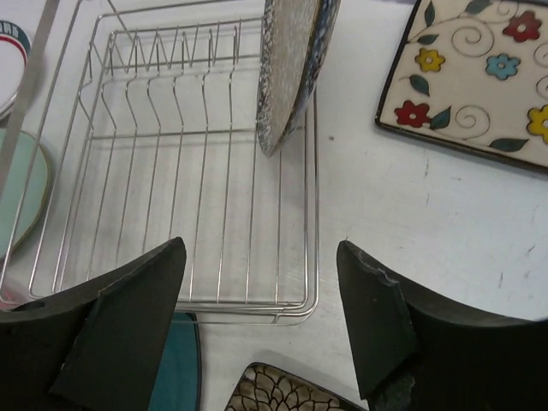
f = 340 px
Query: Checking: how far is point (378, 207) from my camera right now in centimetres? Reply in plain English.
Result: I'd say 36.6 cm.
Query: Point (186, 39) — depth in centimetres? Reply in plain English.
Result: The depth is 47.8 cm.
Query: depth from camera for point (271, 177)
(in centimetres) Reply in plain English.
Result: 39.5 cm or so.
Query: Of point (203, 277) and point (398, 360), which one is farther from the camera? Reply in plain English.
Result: The more distant is point (203, 277).
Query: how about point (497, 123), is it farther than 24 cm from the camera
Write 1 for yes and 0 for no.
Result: 1
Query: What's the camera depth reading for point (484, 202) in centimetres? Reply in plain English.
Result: About 35.1 cm.
